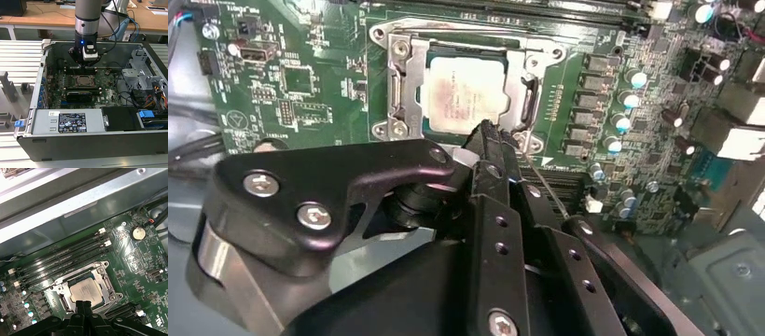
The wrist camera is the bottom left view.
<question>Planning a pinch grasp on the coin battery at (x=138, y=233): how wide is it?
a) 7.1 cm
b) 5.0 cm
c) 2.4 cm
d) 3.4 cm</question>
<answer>c</answer>
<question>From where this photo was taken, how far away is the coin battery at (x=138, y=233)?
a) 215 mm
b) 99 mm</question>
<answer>a</answer>
